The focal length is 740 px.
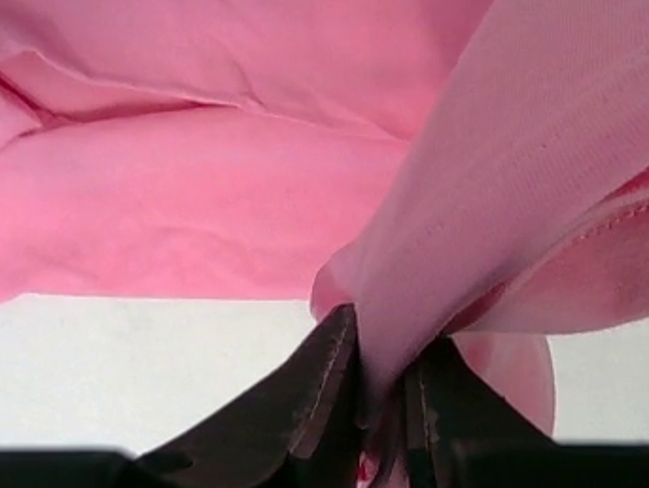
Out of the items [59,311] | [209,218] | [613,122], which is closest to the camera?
[613,122]

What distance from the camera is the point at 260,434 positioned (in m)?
0.085

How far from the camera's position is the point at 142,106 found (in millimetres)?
316

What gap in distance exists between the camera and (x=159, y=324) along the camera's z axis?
381 millimetres

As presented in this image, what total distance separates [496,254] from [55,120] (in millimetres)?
260

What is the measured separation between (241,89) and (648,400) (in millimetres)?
246

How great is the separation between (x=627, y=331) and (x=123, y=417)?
0.272 meters

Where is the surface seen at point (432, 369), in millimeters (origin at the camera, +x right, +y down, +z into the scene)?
(16, 18, 105)

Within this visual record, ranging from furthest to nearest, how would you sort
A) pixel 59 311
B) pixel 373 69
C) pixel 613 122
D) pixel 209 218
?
pixel 59 311, pixel 209 218, pixel 373 69, pixel 613 122

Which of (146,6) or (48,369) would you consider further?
(48,369)

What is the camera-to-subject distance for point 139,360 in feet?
1.302

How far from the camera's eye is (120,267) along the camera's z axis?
0.362 metres

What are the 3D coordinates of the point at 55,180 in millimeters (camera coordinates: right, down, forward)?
(-118, -28, 343)

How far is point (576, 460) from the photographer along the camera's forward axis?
0.107 ft

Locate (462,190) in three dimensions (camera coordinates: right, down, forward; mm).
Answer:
(22, -9, 117)

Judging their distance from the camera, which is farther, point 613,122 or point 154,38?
point 154,38

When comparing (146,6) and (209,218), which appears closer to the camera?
(146,6)

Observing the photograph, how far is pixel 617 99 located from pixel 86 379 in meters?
0.363

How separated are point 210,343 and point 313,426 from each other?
0.301 meters

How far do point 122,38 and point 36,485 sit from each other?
289 millimetres

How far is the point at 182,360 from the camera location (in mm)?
392

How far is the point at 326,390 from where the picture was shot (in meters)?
0.099

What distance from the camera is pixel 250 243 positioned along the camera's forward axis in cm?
34.2
